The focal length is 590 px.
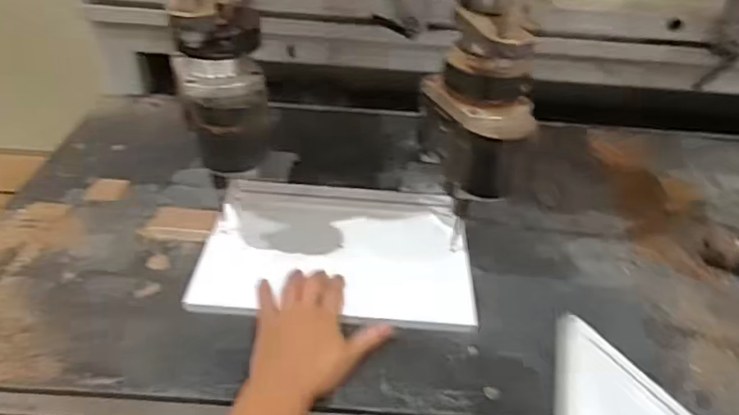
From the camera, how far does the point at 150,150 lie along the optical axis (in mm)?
796

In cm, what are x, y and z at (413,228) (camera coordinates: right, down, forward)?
(5.1, 2.4, 68.8)

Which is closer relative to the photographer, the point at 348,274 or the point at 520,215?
the point at 348,274

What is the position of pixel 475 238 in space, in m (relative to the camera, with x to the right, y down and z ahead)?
(0.123, 0.036, 0.687)

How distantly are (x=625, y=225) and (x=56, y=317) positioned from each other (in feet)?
2.159

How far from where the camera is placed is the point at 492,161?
573mm

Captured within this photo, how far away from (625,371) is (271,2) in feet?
1.970

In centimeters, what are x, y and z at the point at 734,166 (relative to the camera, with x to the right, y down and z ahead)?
(55.4, -6.3, 89.5)

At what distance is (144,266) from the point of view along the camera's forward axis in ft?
2.086

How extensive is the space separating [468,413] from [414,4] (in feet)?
1.793

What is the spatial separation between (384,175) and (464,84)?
0.231 metres

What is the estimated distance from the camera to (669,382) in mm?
557

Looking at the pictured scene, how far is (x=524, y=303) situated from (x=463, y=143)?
0.618ft

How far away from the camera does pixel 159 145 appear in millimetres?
806

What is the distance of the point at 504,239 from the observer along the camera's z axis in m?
0.696

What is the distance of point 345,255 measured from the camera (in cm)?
65.5

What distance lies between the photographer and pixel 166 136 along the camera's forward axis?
0.827 metres

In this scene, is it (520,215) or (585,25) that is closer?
(520,215)

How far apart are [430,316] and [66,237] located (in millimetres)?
418

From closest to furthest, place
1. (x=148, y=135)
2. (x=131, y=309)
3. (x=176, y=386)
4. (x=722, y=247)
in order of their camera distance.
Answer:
(x=176, y=386) < (x=131, y=309) < (x=722, y=247) < (x=148, y=135)

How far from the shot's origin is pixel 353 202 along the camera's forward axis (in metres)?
0.723

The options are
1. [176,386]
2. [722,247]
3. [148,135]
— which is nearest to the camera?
[176,386]
